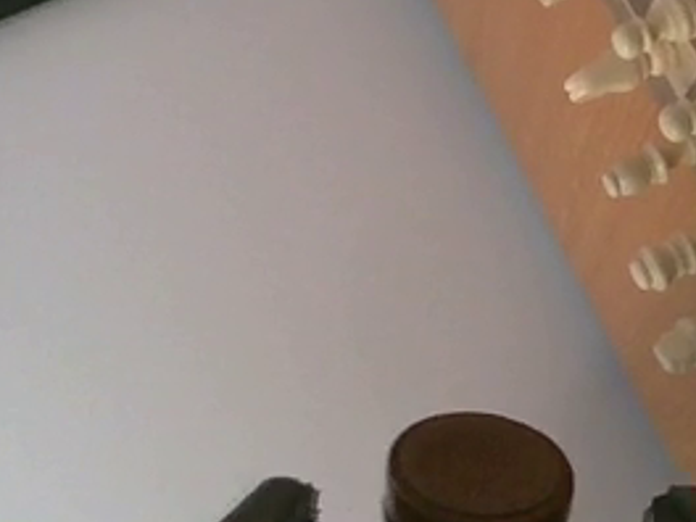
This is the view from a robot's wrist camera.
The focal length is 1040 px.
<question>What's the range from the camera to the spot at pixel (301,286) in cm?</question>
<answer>82.7cm</answer>
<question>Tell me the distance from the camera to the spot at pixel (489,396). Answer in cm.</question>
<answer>79.3cm</answer>
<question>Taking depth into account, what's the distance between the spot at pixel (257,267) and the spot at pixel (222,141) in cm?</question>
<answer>11.2cm</answer>
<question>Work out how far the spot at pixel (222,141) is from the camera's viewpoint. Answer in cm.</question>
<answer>86.2cm</answer>
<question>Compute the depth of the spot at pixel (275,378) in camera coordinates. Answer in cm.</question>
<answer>81.3cm</answer>
